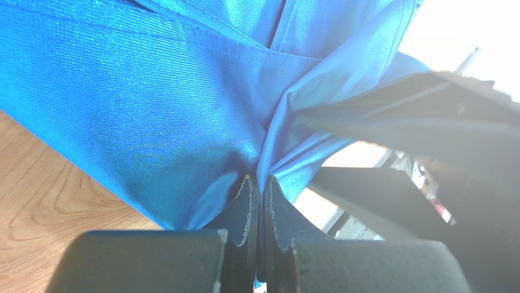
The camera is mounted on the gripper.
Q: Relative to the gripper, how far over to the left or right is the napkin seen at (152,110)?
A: left by 4.2 centimetres
